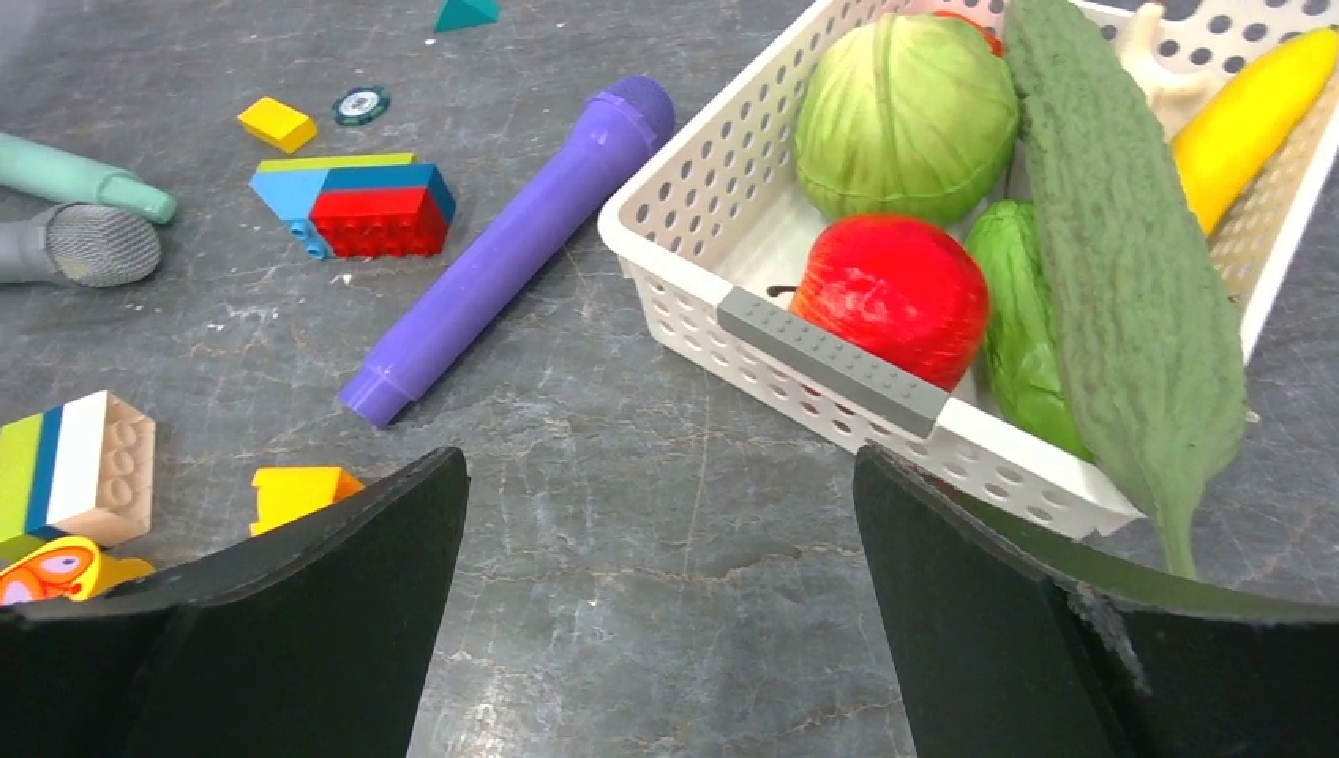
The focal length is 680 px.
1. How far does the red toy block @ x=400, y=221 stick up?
It's 3.2 centimeters tall.
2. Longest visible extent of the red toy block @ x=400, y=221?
Roughly 6.8 centimeters at its longest.
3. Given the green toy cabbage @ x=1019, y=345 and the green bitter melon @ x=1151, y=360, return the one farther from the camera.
The green toy cabbage lies farther out.
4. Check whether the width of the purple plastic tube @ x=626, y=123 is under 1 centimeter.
no
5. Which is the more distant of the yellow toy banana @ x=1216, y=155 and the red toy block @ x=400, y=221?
Looks like the red toy block.
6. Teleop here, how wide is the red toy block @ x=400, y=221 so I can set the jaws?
It's about 3.6 centimeters across.
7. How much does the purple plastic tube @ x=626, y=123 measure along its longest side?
22.7 centimeters, roughly.
